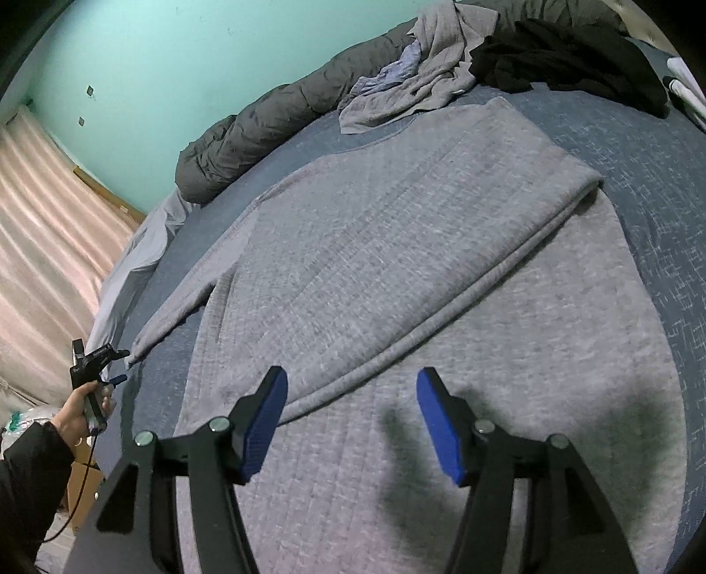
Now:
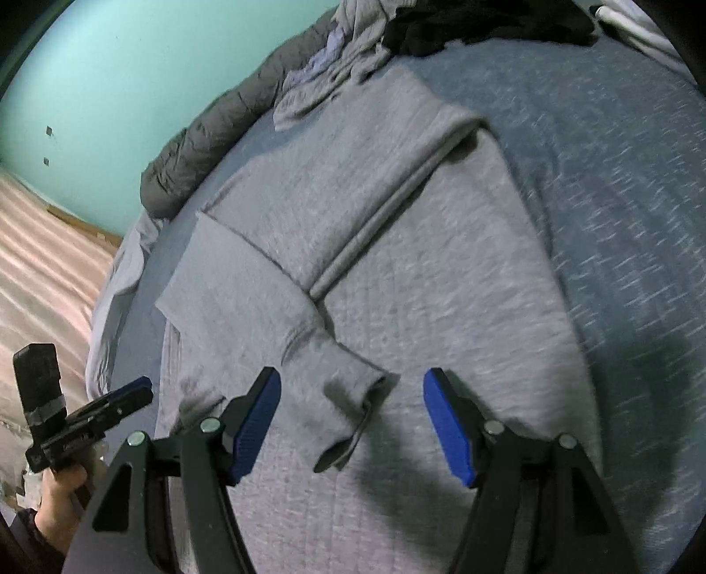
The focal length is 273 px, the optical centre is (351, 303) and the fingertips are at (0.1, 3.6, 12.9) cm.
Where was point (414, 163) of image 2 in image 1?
[558, 207]
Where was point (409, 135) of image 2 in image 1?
[535, 175]
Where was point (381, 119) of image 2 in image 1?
[495, 149]
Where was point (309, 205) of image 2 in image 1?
[423, 219]
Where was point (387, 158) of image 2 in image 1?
[514, 193]
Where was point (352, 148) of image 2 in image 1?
[470, 171]
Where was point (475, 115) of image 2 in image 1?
[599, 173]
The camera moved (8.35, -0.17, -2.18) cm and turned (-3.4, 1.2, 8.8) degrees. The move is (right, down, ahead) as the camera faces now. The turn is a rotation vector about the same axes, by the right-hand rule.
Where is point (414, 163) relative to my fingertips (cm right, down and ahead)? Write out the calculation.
In image 1: (558, 207)
Lens distortion: too large to triangulate
Depth by eye: about 16.4 cm
Right of the camera: about 4.3 cm
Down from the camera: about -9.5 cm
From the fingertips = (right, down, depth) - fingertips = (4.3, -9.5, 16.4) - (0.1, 3.6, 12.9) = (4.2, -13.1, 3.5) cm
Would the fingertips close on that exact spot? no
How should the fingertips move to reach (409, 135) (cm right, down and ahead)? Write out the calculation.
In image 1: (535, 175)
Lens distortion: too large to triangulate
Depth by eye: about 18.1 cm
Right of the camera: about 4.5 cm
Down from the camera: about -13.2 cm
From the fingertips = (right, down, depth) - fingertips = (4.5, -13.2, 18.1) - (0.1, 3.6, 12.9) = (4.4, -16.8, 5.2) cm
Would the fingertips close on that exact spot? no
